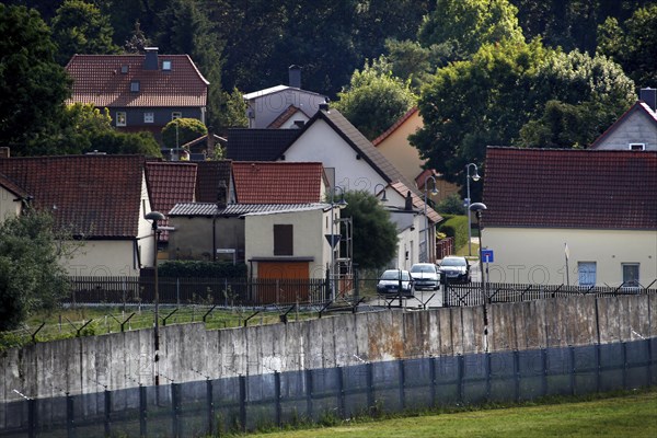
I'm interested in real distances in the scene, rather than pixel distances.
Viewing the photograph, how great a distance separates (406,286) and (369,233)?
292 inches

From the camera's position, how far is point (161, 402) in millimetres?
48750

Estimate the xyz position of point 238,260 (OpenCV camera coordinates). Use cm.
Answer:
(-310, 141, 7281)

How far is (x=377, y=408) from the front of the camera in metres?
53.7

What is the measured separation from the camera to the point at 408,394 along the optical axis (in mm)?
54375

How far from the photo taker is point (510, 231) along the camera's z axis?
78.0m

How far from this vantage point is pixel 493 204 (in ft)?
260

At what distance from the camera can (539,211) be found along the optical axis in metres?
78.6

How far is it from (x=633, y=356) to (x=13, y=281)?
17.0 m

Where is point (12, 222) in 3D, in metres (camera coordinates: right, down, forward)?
(-9.98, 0.12, 67.00)

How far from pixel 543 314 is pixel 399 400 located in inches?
414

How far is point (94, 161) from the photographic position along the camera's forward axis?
76.4m

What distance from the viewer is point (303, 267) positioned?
72062 mm

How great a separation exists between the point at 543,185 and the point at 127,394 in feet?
113

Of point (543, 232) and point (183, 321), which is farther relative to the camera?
point (543, 232)

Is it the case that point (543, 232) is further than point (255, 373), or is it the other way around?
point (543, 232)

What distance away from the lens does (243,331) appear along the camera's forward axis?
5722cm

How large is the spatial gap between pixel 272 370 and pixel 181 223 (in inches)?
664

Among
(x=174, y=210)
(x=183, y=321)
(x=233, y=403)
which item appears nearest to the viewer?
(x=233, y=403)

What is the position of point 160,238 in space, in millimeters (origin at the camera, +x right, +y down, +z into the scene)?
(-5981, 682, 75500)

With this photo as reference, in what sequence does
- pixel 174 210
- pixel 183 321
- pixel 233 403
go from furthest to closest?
pixel 174 210 → pixel 183 321 → pixel 233 403

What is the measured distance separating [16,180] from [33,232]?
8.81 m
